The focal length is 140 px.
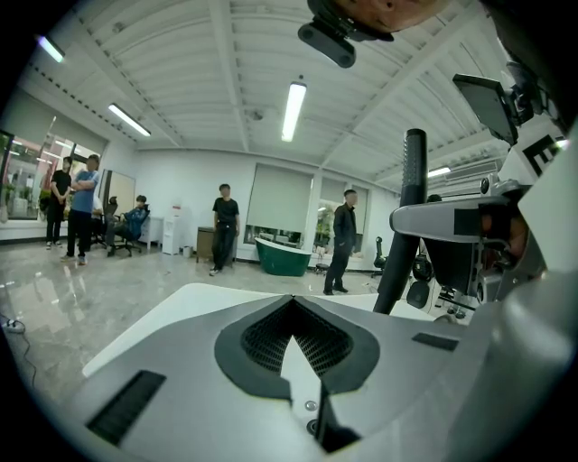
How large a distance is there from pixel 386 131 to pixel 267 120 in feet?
6.869

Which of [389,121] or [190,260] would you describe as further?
[190,260]

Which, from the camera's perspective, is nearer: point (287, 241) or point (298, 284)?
point (298, 284)

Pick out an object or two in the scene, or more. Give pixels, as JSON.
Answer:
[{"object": "handle", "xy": [411, 203]}]

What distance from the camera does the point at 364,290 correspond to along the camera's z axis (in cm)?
234.0

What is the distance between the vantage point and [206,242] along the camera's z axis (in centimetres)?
247.8

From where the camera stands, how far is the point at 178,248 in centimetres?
264.7

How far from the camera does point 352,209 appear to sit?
2047 mm

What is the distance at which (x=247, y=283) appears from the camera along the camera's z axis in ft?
6.828

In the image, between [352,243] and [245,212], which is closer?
[352,243]

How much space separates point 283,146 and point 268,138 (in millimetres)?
410

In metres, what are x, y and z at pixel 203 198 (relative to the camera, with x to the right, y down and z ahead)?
(-2.088, -0.761, 2.940)

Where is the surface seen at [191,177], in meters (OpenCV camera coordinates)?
(-2.438, -1.302, 2.844)

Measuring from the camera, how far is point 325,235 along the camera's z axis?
3552 millimetres

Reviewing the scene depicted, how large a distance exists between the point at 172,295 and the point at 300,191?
3.342 metres

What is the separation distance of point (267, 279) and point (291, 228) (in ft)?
4.904

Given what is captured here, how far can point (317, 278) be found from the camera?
2833mm

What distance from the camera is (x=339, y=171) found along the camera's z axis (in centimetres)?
329.9
